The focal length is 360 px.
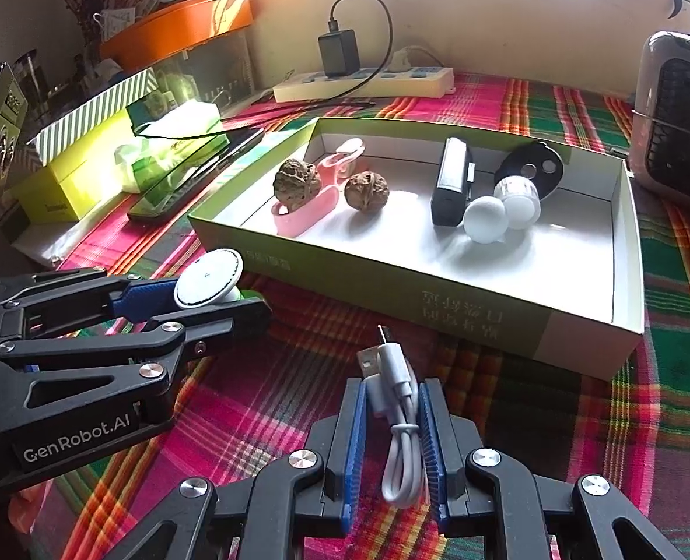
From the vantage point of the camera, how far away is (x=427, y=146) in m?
0.25

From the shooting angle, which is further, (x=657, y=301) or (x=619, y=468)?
(x=657, y=301)

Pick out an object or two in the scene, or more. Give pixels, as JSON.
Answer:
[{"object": "white cable", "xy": [395, 375]}]

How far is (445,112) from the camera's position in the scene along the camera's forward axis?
1.129ft

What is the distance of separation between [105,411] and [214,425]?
0.265 feet

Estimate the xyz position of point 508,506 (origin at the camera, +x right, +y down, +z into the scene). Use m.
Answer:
(0.032, 0.046, 0.056)

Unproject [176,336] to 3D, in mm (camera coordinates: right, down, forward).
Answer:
(-55, 18, 107)

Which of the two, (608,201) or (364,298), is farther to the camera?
(608,201)

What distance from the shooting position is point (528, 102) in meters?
0.35

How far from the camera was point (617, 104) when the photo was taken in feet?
1.12

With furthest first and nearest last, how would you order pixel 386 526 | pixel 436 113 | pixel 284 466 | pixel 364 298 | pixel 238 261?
1. pixel 436 113
2. pixel 364 298
3. pixel 238 261
4. pixel 386 526
5. pixel 284 466

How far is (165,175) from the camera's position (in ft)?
1.17

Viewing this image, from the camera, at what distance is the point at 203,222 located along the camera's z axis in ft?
0.65

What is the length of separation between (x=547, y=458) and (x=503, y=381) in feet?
0.12

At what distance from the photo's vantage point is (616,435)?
3.98 inches

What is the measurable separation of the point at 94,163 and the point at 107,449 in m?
0.46

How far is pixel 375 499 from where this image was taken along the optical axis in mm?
111

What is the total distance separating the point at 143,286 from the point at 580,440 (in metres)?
0.19
